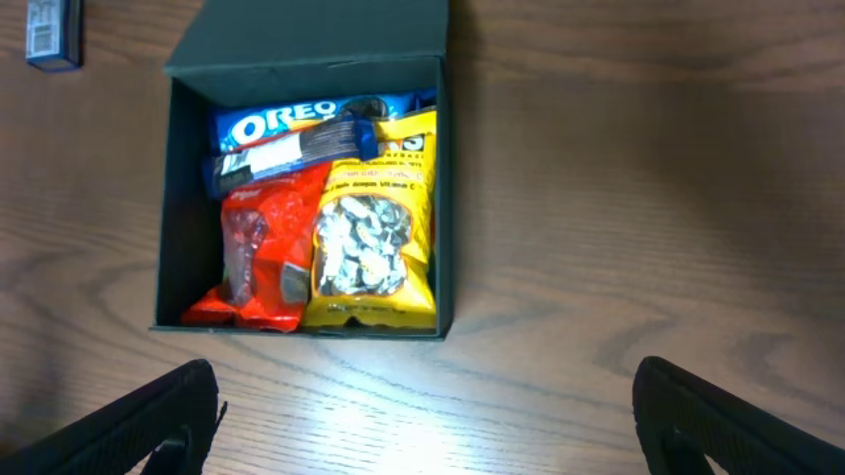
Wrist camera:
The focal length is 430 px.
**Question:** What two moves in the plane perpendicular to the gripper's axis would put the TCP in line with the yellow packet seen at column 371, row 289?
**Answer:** left by 3.4 cm, down by 8.8 cm

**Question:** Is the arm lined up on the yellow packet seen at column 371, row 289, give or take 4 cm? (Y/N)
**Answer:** N

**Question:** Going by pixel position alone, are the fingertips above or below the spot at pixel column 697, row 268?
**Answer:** below

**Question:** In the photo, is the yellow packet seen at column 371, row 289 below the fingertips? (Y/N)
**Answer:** N

